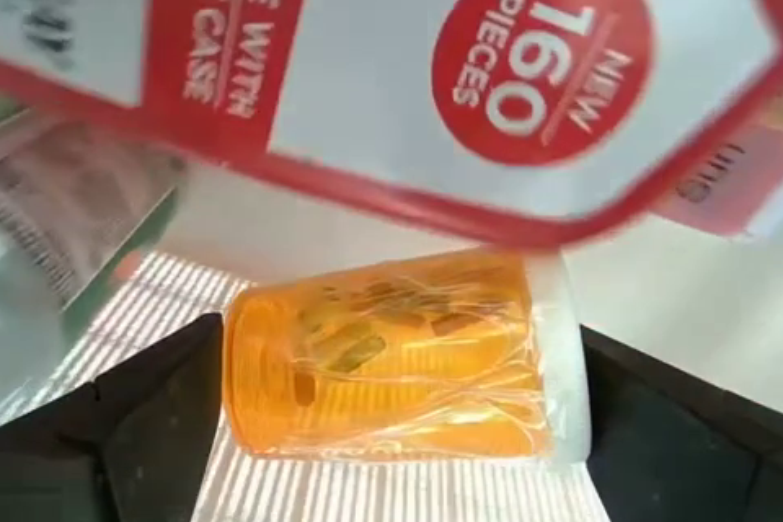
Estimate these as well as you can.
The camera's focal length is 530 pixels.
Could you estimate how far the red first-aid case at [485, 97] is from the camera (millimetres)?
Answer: approx. 74 mm
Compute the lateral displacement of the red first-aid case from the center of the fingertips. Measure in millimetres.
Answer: 9 mm to the right
